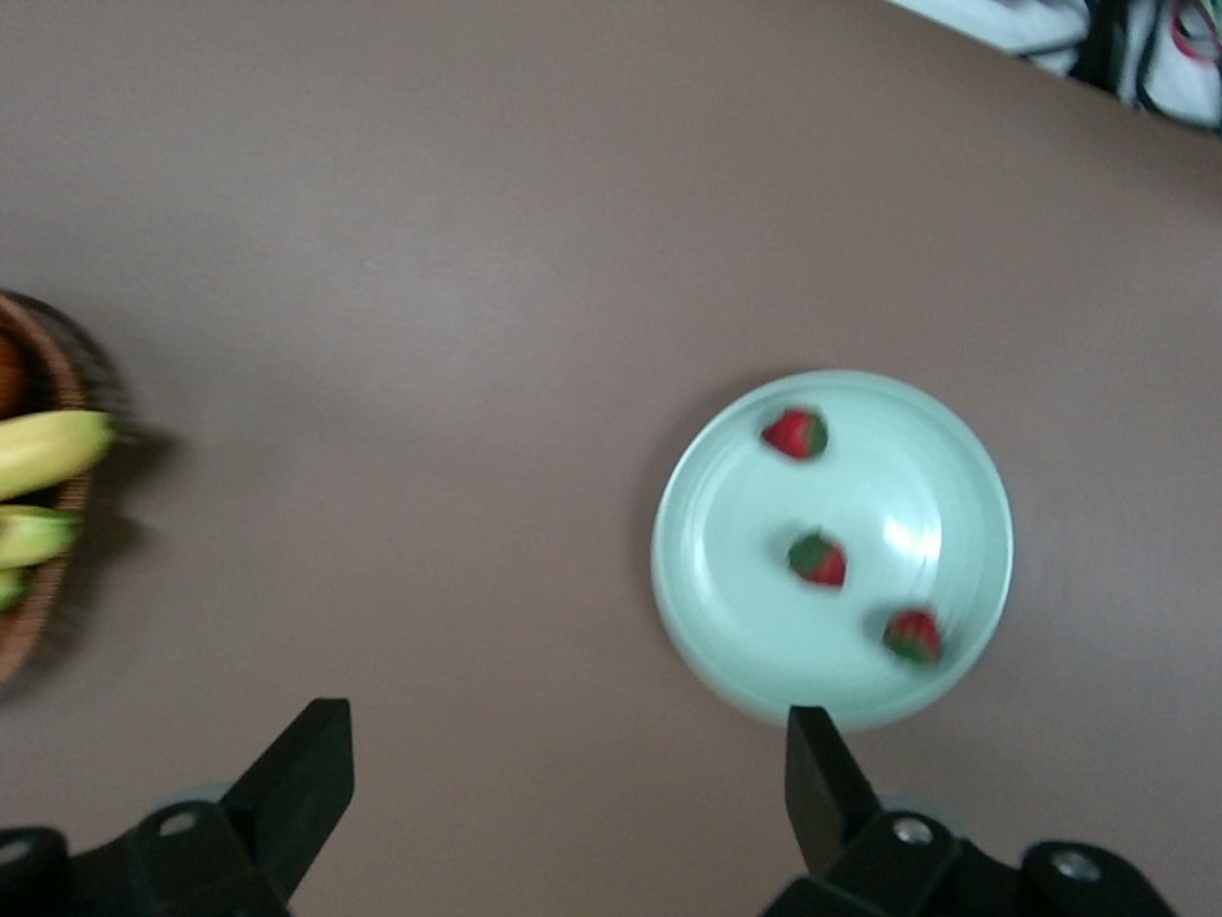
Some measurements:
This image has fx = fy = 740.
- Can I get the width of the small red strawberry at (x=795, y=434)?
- 0.029 m
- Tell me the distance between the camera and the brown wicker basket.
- 0.442 m
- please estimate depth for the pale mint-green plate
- 0.431 m
